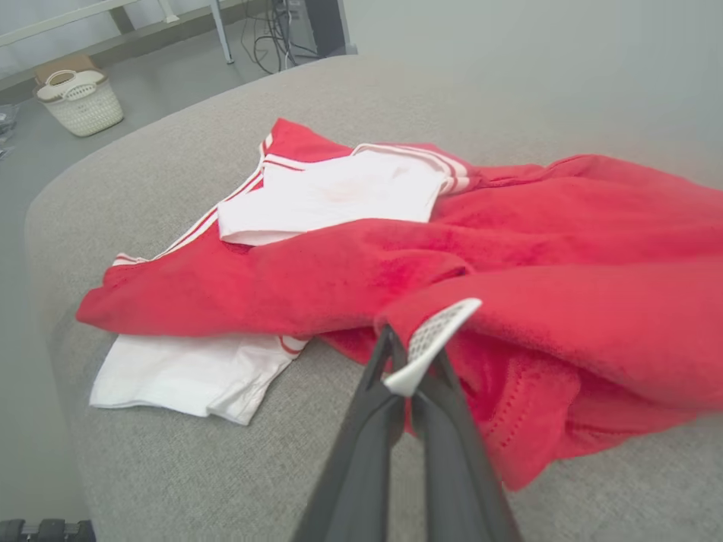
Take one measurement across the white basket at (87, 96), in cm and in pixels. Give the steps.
Real size ≈ 20.1 cm
Endpoints: (53, 115), (109, 85)
Size in the image = sqrt((109 - 53)^2 + (115 - 85)^2) = 64 px
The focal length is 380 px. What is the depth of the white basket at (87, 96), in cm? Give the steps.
Distance from the camera = focal length * real size / size in the image = 380 * 20.1 / 64 = 119.3 cm
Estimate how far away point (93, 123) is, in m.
1.236
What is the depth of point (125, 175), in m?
0.365
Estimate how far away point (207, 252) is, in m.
0.209
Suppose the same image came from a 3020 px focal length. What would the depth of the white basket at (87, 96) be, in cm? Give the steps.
Distance from the camera = focal length * real size / size in the image = 3020 * 20.1 / 64 = 948.5 cm
